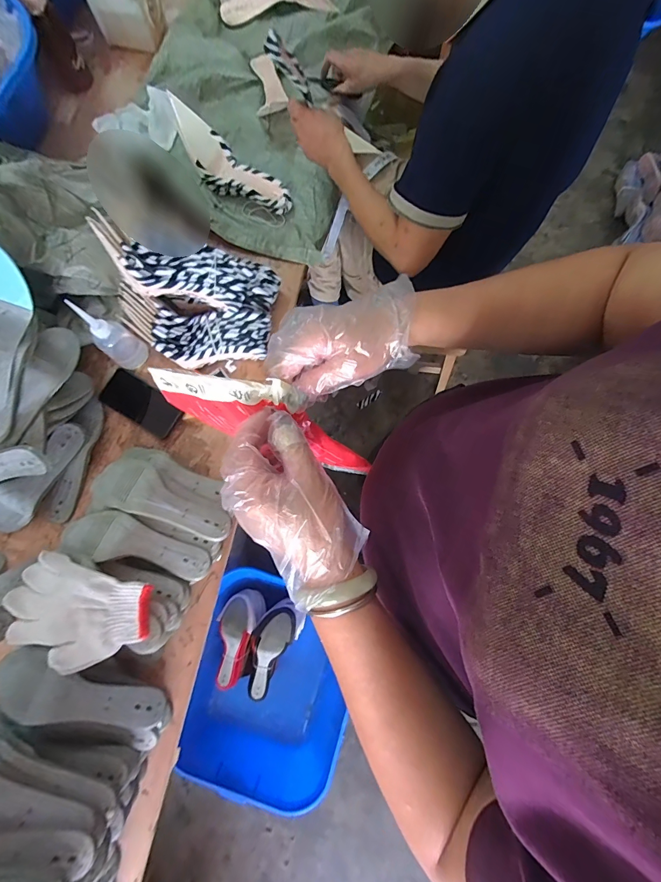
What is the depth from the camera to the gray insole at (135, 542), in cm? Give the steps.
Opposite edges: (64, 530), (211, 561)
Physical size across the line of sight: about 24.2 cm
Size in the image = sqrt((211 - 64)^2 + (561 - 530)^2) = 150 px
Focal length: about 370 px
Distance = focal length * physical size / size in the image = 370 * 24.2 / 150 = 59.7 cm
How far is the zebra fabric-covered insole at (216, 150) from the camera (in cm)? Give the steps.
Opposite edges: (168, 102), (292, 204)
Physical size across the line of sight: about 33.0 cm
Size in the image = sqrt((292 - 168)^2 + (204 - 102)^2) = 161 px
Distance = focal length * physical size / size in the image = 370 * 33.0 / 161 = 75.8 cm
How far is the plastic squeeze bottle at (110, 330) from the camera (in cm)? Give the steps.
Opposite edges: (64, 300), (144, 364)
Physical size across the line of sight: about 18.2 cm
Size in the image = sqrt((144 - 64)^2 + (364 - 300)^2) = 102 px
Distance = focal length * physical size / size in the image = 370 * 18.2 / 102 = 66.0 cm
